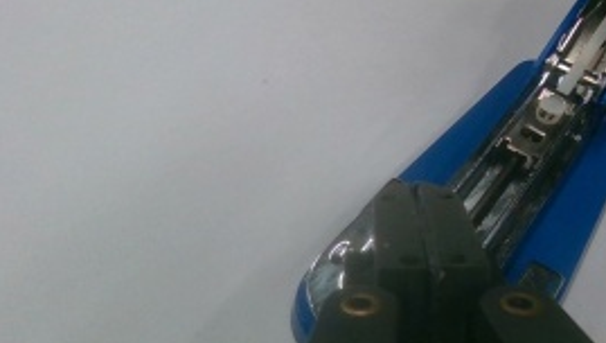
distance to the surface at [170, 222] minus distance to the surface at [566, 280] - 3.6 cm
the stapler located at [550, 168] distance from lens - 12.4 cm
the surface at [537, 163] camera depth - 12.2 cm
